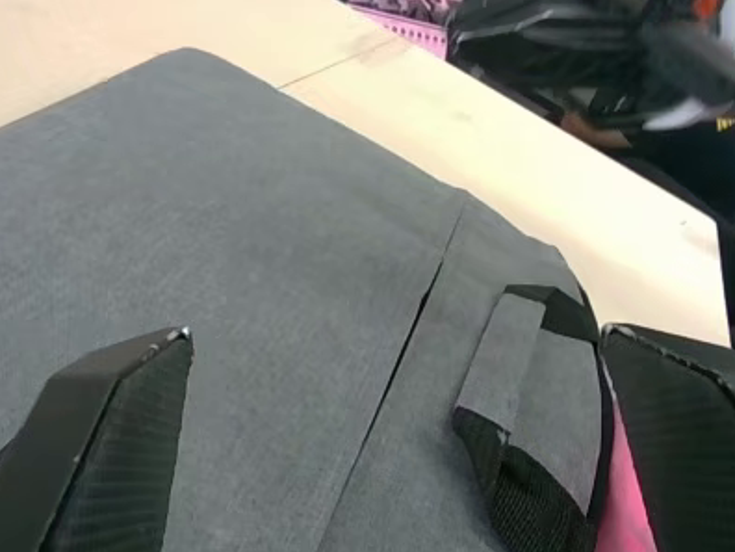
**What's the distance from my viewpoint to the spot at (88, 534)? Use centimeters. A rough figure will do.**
6

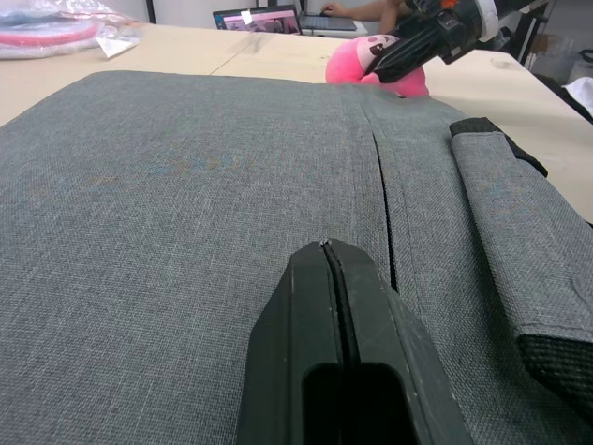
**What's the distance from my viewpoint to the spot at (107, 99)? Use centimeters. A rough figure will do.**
22

